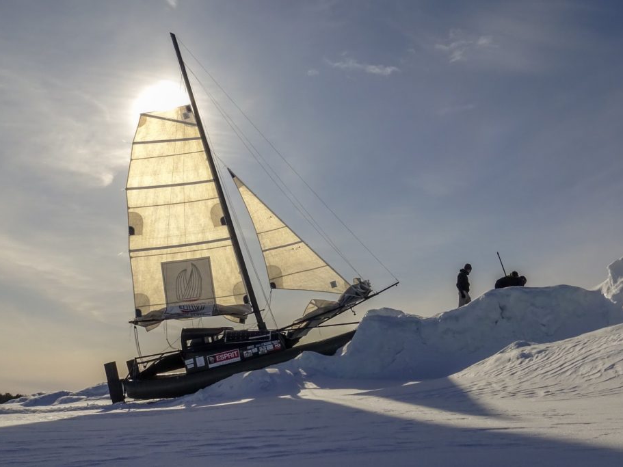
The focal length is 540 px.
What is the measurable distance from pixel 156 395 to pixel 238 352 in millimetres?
3591

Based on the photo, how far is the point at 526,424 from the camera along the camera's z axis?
18.4 ft

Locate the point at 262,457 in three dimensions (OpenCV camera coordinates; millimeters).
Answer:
(-411, 1899, 4570)

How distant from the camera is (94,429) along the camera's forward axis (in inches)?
331

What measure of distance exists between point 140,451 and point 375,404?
4.76 meters

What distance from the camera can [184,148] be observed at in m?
25.2

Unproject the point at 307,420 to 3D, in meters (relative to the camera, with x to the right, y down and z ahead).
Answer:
(-0.06, 2.57, 7.42)

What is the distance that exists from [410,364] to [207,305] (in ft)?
37.9

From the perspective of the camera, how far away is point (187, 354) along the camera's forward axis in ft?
66.4

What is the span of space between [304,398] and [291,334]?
9.37m

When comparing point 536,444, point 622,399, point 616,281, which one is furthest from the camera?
point 616,281

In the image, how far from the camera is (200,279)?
24.3 metres

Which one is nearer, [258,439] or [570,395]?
[258,439]

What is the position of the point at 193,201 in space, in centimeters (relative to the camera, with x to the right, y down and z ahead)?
(-540, -146, 2474)

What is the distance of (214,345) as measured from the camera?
67.1 feet

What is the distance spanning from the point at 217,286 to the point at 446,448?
2056 cm

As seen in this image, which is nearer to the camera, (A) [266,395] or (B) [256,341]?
(A) [266,395]

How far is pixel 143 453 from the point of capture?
521cm

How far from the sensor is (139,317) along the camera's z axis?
23.8 m

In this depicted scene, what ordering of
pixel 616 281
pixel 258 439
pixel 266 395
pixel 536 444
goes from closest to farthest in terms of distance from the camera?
1. pixel 536 444
2. pixel 258 439
3. pixel 266 395
4. pixel 616 281

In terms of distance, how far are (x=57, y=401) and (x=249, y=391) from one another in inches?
549

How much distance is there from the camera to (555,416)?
6155mm

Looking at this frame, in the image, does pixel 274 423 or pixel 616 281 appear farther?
pixel 616 281
